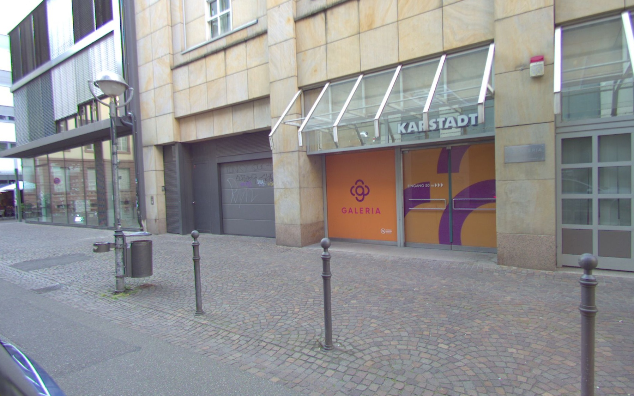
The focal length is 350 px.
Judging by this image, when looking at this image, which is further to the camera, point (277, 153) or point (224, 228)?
point (224, 228)

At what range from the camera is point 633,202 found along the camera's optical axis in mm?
5495

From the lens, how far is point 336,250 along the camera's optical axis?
8.29 meters

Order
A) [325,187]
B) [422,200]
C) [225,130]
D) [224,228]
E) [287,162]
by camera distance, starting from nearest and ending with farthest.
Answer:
[422,200], [287,162], [325,187], [225,130], [224,228]

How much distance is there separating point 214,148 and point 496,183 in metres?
8.28

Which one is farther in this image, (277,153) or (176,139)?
(176,139)

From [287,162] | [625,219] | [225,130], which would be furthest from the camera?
[225,130]

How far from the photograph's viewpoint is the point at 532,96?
5.78m

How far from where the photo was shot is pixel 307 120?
28.7ft

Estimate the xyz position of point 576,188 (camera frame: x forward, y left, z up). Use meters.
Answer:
(5.91, -4.32, 0.16)

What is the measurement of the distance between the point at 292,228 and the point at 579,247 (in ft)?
19.0

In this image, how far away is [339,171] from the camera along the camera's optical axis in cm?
919

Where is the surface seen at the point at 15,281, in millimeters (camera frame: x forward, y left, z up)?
(6868, 5928, -1596)

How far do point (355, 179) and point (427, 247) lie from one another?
2.36 meters

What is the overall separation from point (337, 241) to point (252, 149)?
12.2ft

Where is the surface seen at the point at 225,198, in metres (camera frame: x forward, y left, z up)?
(11.40, 2.96, 0.00)

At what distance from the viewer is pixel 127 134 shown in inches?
555

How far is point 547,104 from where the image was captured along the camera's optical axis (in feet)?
18.5

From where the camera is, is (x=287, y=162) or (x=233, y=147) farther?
(x=233, y=147)

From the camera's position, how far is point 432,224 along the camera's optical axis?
7868mm

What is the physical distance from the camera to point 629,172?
5.53m

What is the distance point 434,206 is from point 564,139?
8.95 ft

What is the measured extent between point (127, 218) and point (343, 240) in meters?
10.4
